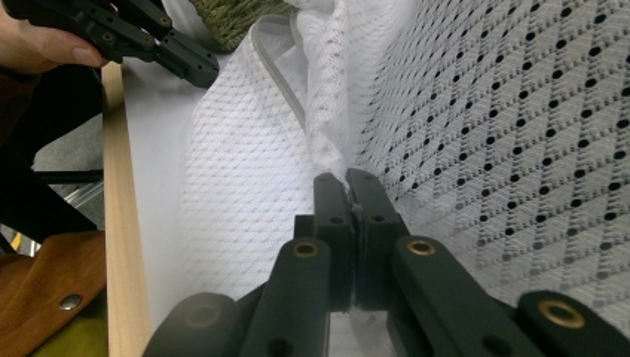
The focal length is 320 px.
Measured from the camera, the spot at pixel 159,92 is 26.1 centimetres away.
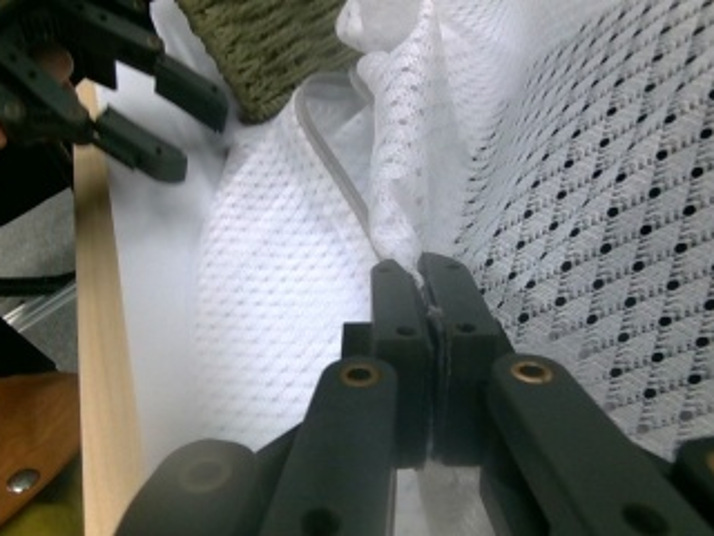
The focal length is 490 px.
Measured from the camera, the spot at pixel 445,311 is 8.5 centimetres away.
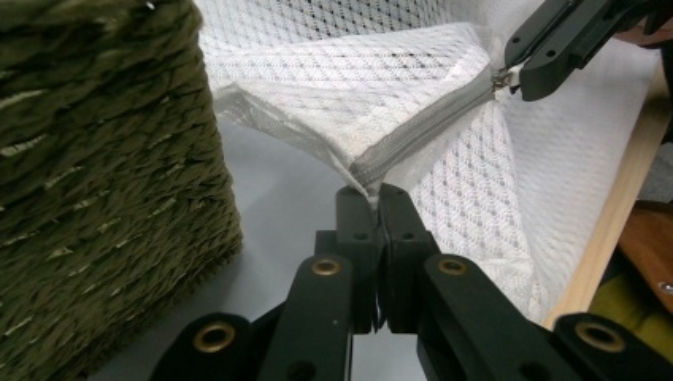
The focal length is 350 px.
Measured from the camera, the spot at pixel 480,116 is 15.6 centimetres away.
